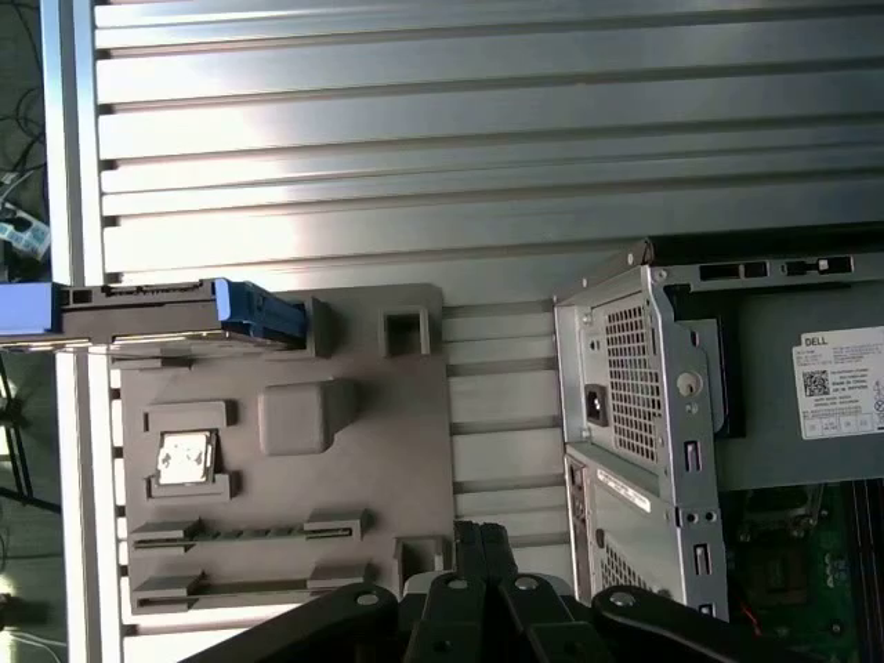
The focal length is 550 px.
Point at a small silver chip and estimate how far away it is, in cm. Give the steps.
Pixel: (185, 459)
Edges: (158, 457), (213, 457)
Size in pixels = 213 - 158 = 55 px
Actual size ≈ 3.6 cm
Distance = focal length * actual size / size in pixels = 550 * 3.6 / 55 = 36.0 cm
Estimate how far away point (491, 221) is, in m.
0.380
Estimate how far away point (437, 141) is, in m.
0.382
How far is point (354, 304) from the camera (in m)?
0.371
